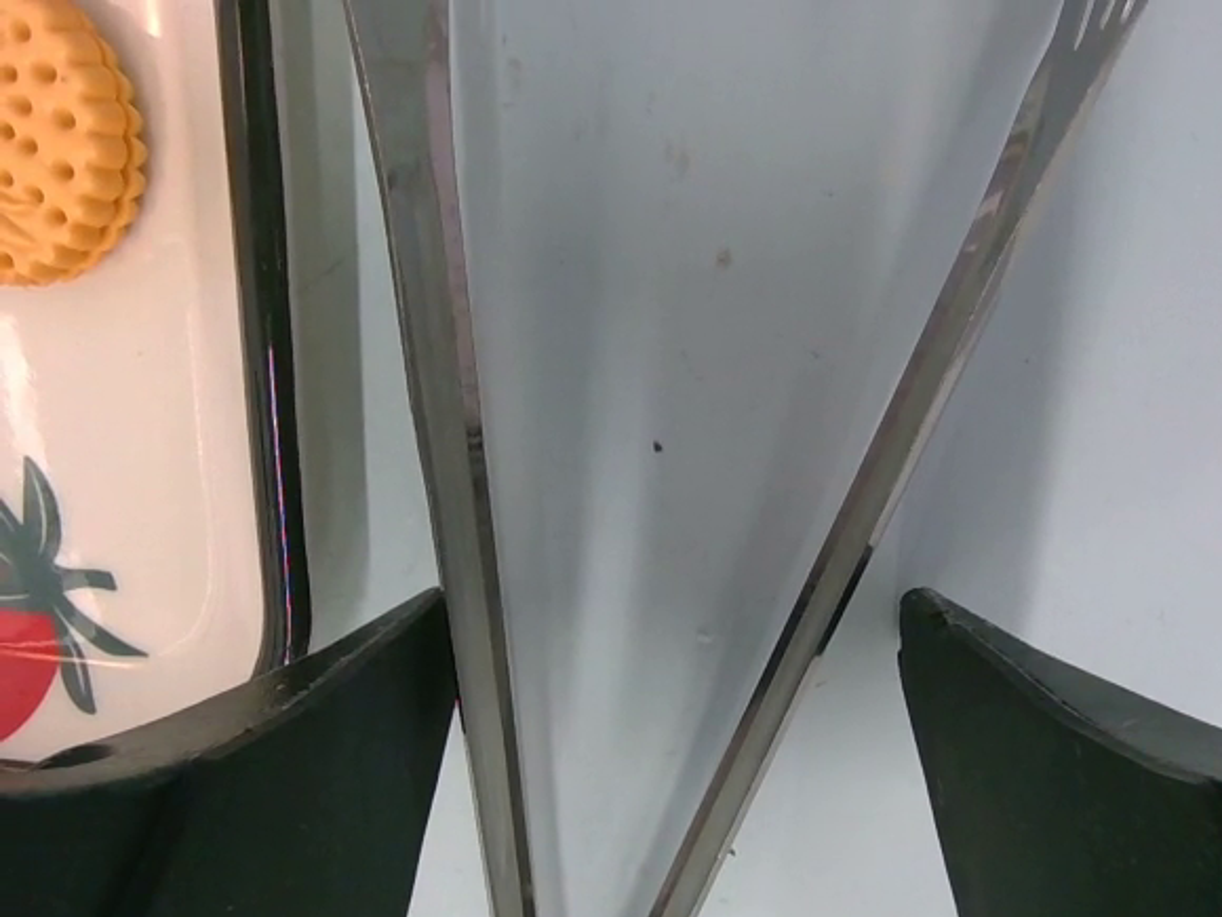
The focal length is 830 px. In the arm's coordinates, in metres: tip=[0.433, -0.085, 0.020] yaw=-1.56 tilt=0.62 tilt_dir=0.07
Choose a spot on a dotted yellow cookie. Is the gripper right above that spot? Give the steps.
Dotted yellow cookie: pixel (72, 152)
Spot straight below the gripper: (677, 598)
Gap right in the picture ≈ -0.087 m
Gap up in the picture ≈ 0.076 m
Picture right, in the arm's axes = (cos(yaw), sin(yaw)) = (cos(-1.56), sin(-1.56)) = (0.011, -1.000)
Picture up, in the arm's axes = (-sin(yaw), cos(yaw)) = (1.000, 0.011)
Move = gap right × picture right + gap up × picture up = -0.087 × (0.011, -1.000) + 0.076 × (1.000, 0.011) = (0.075, 0.088) m
Goal = tip + move = (0.433, -0.085) + (0.075, 0.088) = (0.508, 0.003) m
Distance to move = √(0.075² + 0.088²) = 0.116 m
Lined up (within 0.02 m)? 0.116 ≥ 0.02, so no
